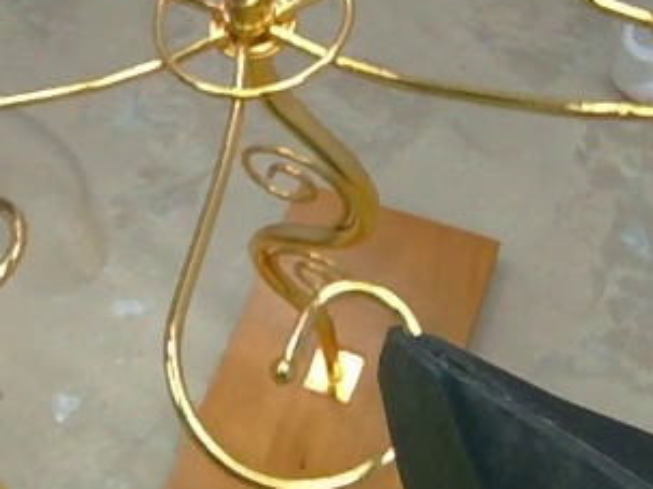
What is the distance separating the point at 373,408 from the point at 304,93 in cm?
22.3

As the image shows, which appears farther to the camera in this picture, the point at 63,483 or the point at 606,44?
the point at 606,44

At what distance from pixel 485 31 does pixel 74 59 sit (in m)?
0.288

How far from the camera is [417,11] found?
0.659m

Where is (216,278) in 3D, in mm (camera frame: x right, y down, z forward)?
(-68, 21, 575)

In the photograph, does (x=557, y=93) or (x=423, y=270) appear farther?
(x=557, y=93)

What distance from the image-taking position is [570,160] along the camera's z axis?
1.970ft

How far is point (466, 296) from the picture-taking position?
21.37 inches

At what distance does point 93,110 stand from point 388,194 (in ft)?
0.697

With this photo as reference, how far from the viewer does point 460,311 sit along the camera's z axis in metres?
0.539

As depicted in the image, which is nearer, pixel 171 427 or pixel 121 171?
pixel 171 427

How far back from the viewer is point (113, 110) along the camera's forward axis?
63.8cm

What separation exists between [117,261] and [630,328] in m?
0.295

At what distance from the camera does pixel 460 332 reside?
0.534 meters

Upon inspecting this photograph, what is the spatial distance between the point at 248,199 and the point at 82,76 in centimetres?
16.4

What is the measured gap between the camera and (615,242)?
576 mm

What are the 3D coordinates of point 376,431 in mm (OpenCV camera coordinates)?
(23, 96, 512)

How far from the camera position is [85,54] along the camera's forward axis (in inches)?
26.01

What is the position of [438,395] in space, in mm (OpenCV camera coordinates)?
(14, 19, 129)

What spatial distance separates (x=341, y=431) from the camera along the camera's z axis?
513 millimetres

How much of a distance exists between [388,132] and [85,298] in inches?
8.69
